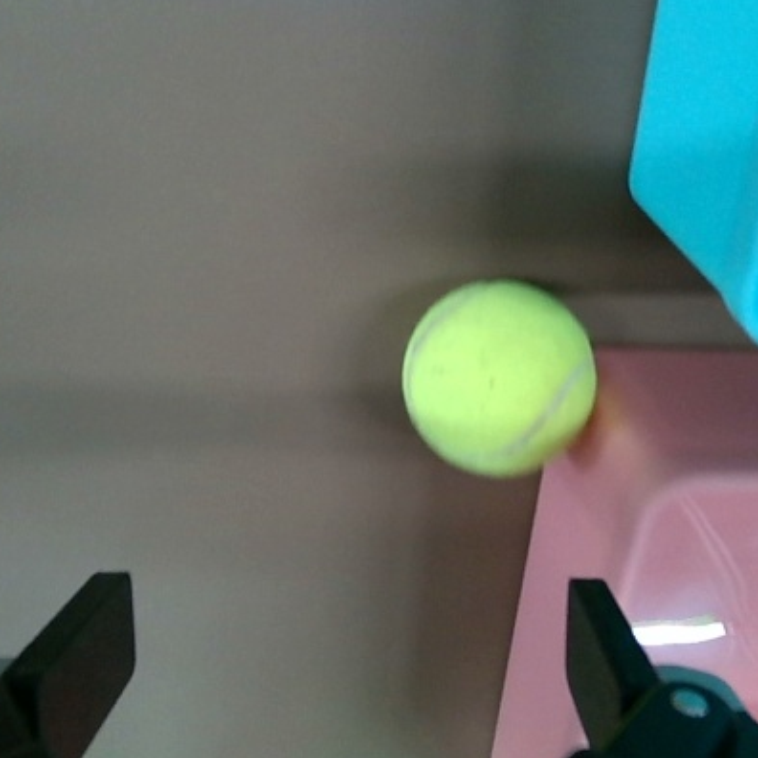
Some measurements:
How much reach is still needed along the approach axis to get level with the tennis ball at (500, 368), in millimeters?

89

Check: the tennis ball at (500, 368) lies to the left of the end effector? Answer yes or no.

no

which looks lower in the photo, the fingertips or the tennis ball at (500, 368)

the fingertips

